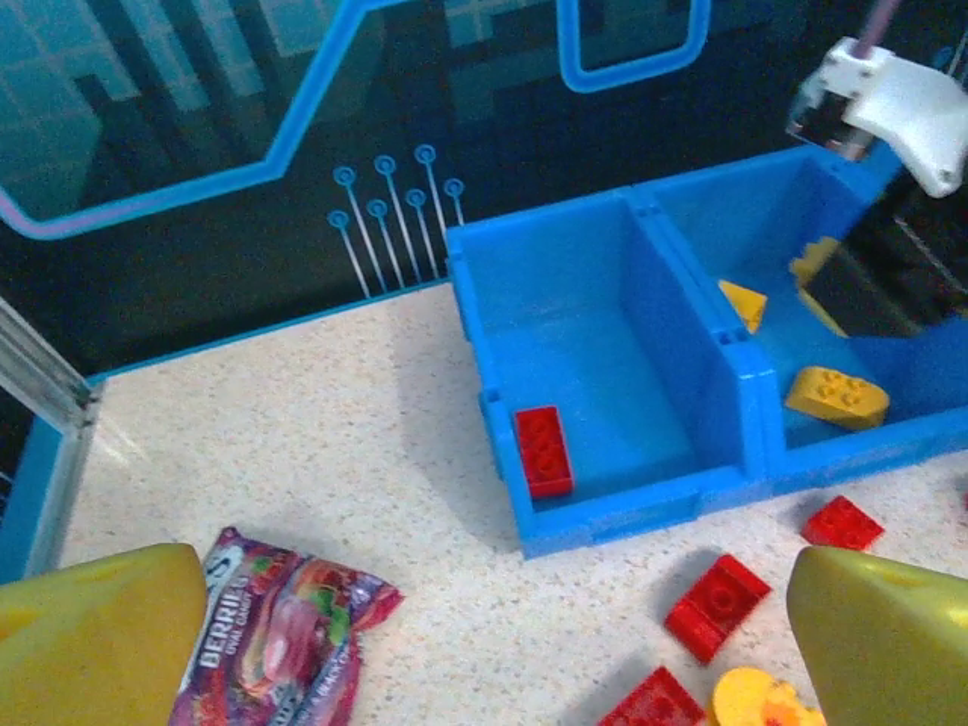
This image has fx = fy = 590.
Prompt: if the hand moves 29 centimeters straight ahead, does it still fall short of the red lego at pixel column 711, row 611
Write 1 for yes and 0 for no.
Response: 0

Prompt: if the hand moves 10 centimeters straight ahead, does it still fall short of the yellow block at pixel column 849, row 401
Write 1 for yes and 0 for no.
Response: 1

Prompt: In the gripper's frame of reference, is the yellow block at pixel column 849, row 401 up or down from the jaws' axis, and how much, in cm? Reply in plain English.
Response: The up/down move of the end effector in its own frame that lines it up with the yellow block at pixel column 849, row 401 is 13.8 centimeters down.

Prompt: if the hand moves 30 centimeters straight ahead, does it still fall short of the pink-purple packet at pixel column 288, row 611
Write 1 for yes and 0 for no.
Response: 0

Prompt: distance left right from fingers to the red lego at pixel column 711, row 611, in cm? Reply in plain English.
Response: Roughly 12.7 centimeters to the right for the red lego at pixel column 711, row 611.

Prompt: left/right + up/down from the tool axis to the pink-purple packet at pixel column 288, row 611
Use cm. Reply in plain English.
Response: 12.2 centimeters to the left and 22.0 centimeters down should do it.

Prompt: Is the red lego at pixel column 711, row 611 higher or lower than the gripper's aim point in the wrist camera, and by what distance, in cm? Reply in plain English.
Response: Move 21.0 centimeters down.

